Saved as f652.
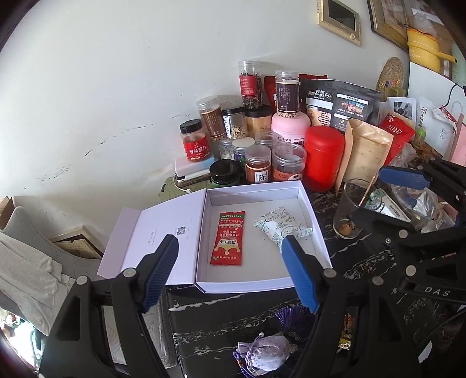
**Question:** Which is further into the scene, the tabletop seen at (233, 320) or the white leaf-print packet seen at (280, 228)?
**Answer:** The white leaf-print packet.

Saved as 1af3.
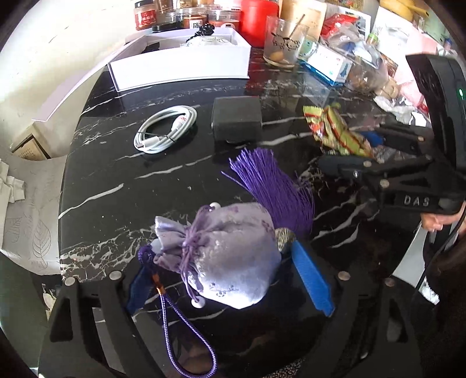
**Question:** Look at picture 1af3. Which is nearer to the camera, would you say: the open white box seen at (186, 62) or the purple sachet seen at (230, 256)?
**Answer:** The purple sachet.

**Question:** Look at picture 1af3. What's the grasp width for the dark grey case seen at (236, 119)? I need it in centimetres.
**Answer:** Around 4.4 centimeters.

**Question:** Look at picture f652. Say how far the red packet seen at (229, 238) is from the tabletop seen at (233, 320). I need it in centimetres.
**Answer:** Around 17.1 centimeters.

